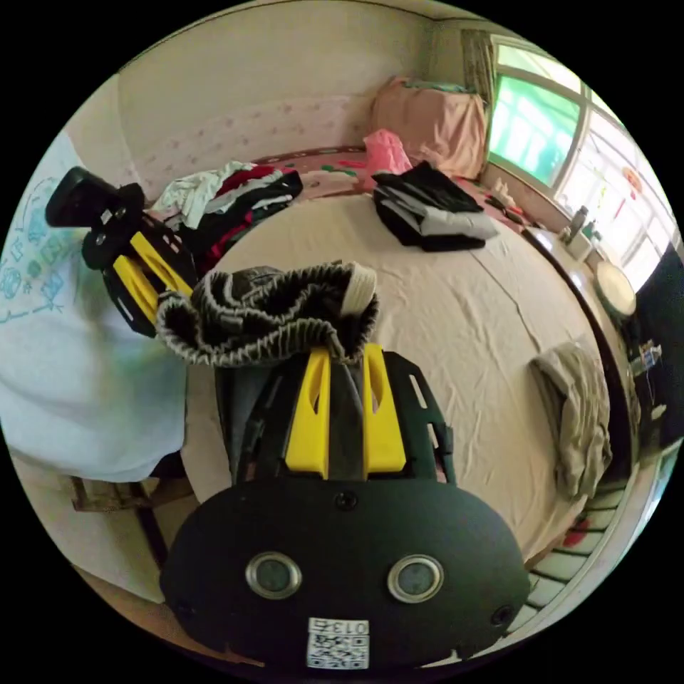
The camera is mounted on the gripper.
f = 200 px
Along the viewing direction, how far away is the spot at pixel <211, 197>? roughly 51.3 centimetres
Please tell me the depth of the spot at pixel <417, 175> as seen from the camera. roughly 51.8 centimetres
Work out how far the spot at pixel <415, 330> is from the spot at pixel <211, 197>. roughly 82.6 centimetres
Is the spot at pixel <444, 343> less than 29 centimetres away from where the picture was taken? no
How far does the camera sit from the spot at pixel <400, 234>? roughly 51.8 centimetres
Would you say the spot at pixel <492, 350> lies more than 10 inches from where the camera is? yes
